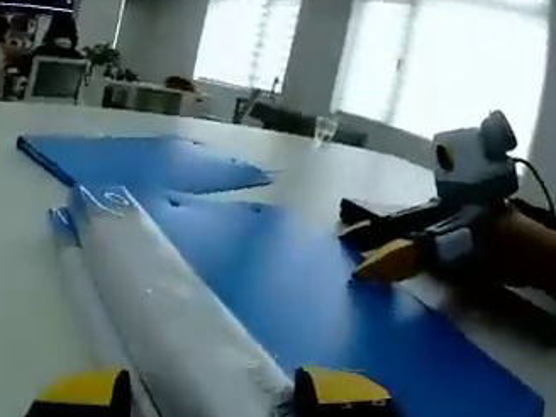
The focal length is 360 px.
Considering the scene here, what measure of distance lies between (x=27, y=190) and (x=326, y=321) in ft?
0.983

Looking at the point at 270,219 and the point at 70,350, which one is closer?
the point at 70,350

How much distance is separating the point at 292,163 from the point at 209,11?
15.911 feet

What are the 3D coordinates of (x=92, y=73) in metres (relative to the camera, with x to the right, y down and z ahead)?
(-1.891, -1.428, 3.181)

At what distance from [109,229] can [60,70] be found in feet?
8.357

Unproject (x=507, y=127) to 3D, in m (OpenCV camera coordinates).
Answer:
(0.212, -0.070, 0.271)

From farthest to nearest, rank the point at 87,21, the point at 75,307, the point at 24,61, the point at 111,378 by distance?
1. the point at 87,21
2. the point at 24,61
3. the point at 75,307
4. the point at 111,378

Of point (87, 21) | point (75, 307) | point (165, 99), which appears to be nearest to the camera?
point (75, 307)

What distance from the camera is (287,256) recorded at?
260 millimetres

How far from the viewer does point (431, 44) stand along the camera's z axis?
2.408 m

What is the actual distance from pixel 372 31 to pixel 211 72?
8.484 ft

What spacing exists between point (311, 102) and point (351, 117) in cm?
52.3

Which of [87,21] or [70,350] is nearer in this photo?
[70,350]

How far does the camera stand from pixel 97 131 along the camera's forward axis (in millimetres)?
622

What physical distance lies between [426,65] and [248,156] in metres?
2.359

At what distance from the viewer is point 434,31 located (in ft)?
7.762

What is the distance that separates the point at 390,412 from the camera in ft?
0.276

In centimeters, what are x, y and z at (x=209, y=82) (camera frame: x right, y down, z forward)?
(-90.7, -174.2, 465.0)

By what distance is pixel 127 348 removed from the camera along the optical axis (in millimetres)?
132

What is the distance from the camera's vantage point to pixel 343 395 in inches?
3.62

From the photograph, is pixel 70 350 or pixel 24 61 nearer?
pixel 70 350

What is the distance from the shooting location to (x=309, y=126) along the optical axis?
3076mm

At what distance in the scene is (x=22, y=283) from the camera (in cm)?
17.1
